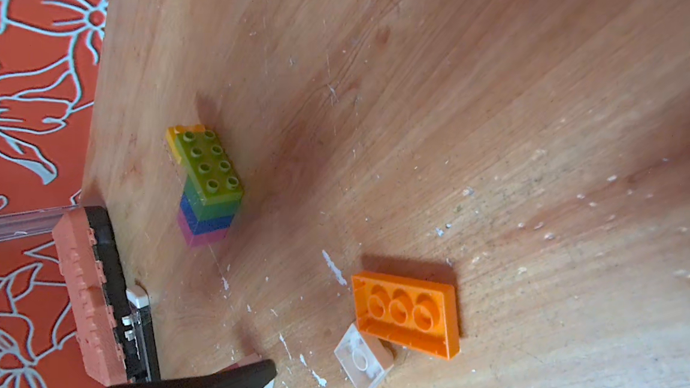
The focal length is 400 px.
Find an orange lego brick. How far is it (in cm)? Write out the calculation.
Location: (408, 311)
Endpoints: (400, 344), (411, 278)
Apparent span = sqrt((411 - 400)^2 + (344 - 278)^2) = 67 px
True span: about 3.6 cm
Depth = focal length * true span / apparent span = 400 * 3.6 / 67 = 21.5 cm
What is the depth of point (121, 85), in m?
0.508
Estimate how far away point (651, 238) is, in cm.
13.6
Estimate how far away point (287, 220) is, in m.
0.292
